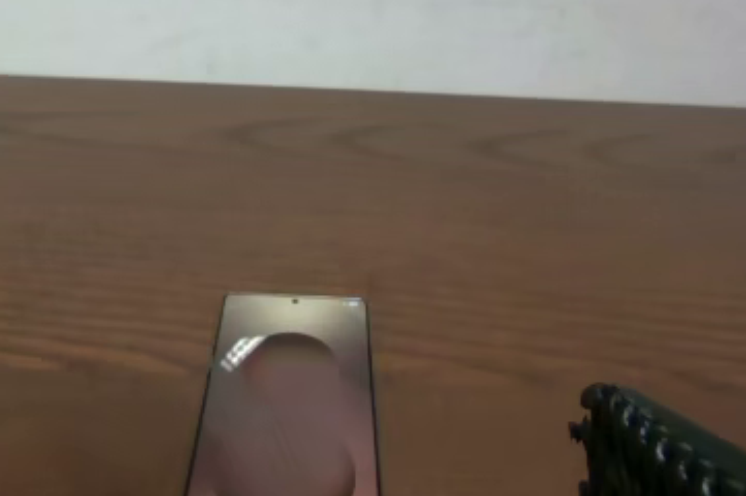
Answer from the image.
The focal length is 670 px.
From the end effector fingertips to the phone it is nineteen centimetres.
